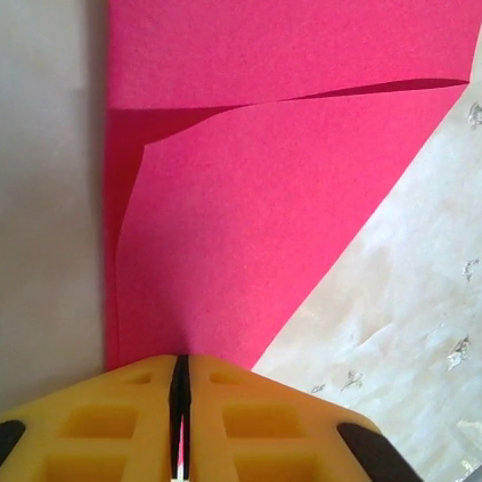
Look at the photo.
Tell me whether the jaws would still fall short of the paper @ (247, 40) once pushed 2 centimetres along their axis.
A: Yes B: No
B
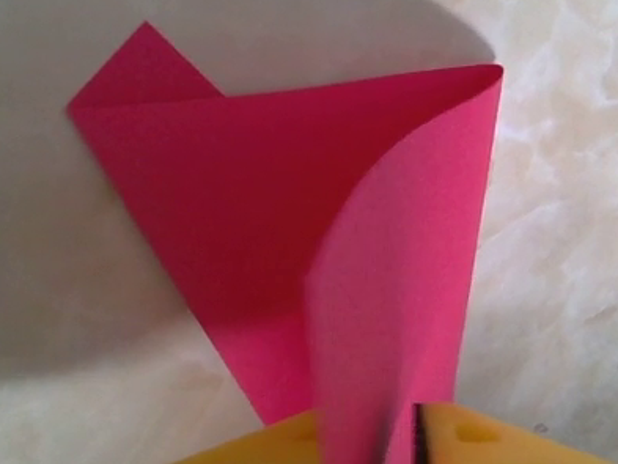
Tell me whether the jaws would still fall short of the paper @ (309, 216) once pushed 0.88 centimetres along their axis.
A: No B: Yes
B
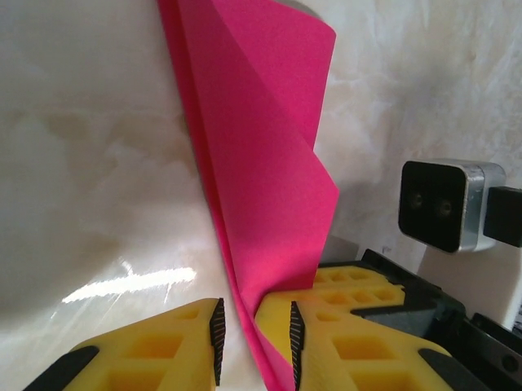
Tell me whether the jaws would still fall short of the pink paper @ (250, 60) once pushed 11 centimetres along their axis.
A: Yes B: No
B
